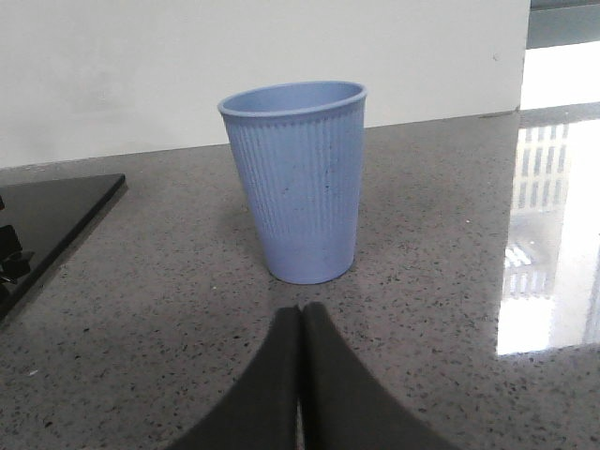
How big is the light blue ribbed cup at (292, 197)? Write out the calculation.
Real size ≈ 12.5 cm
Endpoints: (292, 83), (292, 282)
Apparent size = 282 − 83 = 199 px
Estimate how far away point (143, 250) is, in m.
0.340
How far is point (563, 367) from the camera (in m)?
0.201
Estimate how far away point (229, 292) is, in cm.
27.9
